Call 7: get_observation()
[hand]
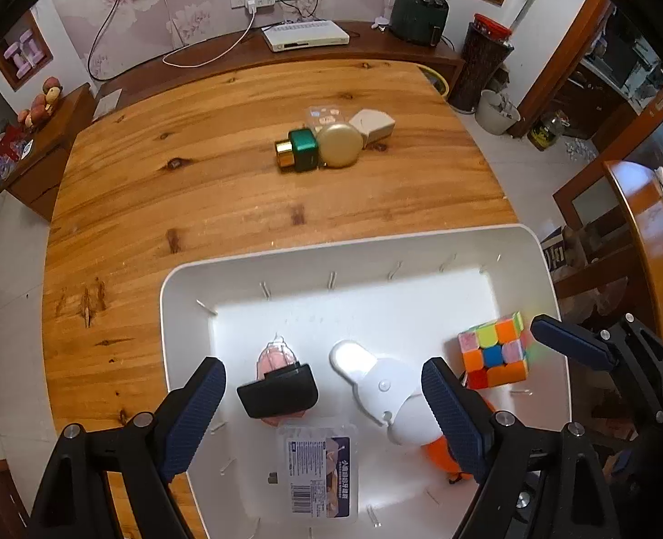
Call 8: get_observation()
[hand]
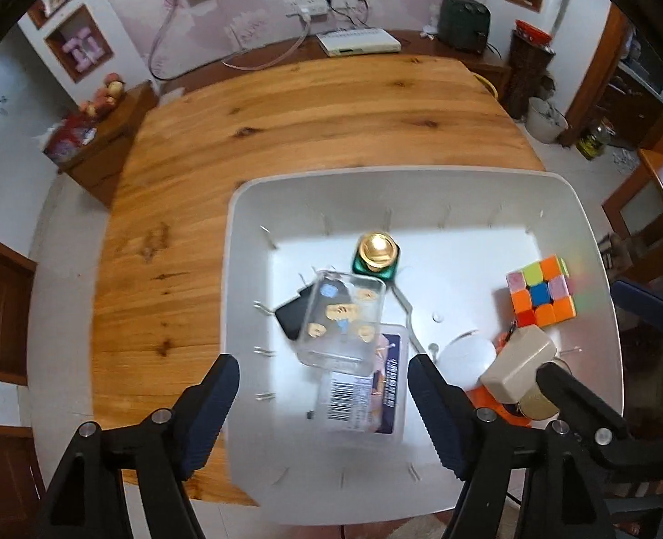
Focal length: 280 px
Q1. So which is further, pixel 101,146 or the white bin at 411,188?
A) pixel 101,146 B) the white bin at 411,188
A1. A) pixel 101,146

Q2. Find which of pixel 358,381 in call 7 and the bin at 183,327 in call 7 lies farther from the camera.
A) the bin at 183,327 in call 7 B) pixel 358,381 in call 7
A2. B) pixel 358,381 in call 7

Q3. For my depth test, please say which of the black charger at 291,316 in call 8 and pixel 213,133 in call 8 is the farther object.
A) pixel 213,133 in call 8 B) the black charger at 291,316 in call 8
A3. A) pixel 213,133 in call 8

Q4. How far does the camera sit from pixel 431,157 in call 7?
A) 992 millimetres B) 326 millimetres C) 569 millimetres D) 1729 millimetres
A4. B) 326 millimetres

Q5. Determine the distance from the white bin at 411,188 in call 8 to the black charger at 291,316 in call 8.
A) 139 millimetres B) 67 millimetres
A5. A) 139 millimetres

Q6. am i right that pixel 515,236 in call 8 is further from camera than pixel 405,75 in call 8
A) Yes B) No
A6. B) No

